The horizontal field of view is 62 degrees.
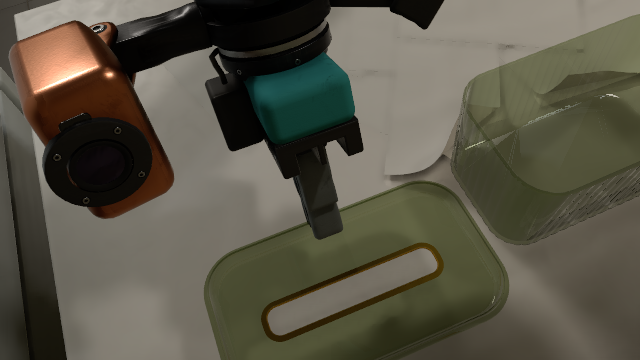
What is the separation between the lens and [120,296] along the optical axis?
413 mm

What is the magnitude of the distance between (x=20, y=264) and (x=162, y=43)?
49.2 cm

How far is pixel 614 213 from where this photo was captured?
0.422 m

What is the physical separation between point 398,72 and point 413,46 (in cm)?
3.7

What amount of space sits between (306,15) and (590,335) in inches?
11.72

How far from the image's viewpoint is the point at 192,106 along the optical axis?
50.6 cm

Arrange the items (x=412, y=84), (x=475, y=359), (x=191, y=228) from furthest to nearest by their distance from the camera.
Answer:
(x=412, y=84) > (x=191, y=228) > (x=475, y=359)

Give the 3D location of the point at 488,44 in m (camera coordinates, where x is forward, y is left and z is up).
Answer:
(0.520, -0.165, 0.133)

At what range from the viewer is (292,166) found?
0.278m

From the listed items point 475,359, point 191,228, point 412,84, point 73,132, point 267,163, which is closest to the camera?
point 73,132

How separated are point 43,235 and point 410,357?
0.574 meters

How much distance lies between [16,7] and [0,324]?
1753mm

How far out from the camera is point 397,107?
1.601 ft

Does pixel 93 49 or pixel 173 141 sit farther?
pixel 173 141

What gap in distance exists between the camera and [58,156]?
19.8 centimetres

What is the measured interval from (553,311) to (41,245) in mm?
636

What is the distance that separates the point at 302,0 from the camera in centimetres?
26.9

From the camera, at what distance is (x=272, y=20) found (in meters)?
0.257

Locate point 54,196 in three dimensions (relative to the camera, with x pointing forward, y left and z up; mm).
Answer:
(464, 232, -14)

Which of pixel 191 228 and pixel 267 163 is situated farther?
pixel 267 163

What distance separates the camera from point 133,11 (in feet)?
1.906

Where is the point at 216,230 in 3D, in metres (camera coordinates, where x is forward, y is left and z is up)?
(0.437, 0.085, -0.042)

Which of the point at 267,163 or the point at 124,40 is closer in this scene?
the point at 124,40
